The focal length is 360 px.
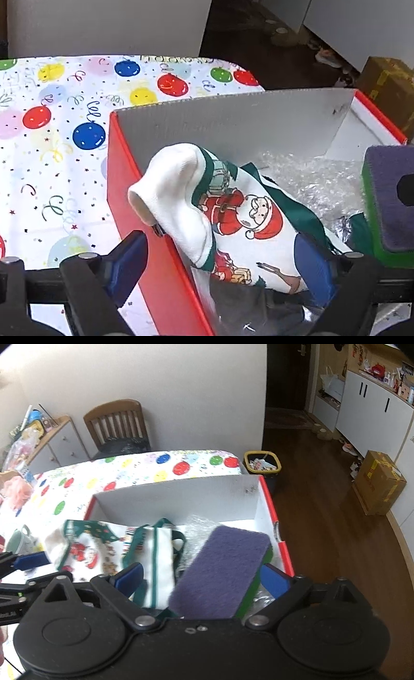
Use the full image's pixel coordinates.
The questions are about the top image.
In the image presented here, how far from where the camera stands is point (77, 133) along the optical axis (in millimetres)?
391

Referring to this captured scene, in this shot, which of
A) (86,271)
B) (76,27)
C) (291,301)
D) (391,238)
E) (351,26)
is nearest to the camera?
(86,271)

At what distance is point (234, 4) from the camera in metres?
2.82

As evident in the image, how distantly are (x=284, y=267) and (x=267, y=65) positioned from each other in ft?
7.26

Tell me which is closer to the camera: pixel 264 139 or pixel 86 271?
pixel 86 271

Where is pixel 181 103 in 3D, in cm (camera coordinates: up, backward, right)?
(5.3, -29.3, -2.1)

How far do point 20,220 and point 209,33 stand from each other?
2332 mm

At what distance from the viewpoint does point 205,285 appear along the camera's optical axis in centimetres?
17.3

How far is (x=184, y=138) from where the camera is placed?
32.2cm

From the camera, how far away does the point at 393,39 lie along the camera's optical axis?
70.31 inches

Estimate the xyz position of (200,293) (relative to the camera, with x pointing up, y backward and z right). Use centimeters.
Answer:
(-6.5, -17.7, -0.4)

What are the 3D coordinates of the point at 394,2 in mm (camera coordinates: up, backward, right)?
(964, -1708, 1089)

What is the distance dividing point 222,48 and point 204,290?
2.27m

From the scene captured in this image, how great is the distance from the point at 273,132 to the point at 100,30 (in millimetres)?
1011

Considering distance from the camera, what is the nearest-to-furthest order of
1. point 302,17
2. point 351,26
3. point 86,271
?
point 86,271 → point 351,26 → point 302,17

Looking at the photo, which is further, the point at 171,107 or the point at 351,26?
the point at 351,26

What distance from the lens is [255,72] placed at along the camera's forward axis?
7.056ft

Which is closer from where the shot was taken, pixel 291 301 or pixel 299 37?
pixel 291 301

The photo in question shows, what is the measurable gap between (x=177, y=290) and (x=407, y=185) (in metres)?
0.15

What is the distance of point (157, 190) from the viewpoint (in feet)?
0.53

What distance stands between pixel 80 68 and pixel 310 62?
2239mm

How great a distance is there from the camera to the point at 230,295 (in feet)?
0.58

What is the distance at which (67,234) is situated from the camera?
0.30 meters
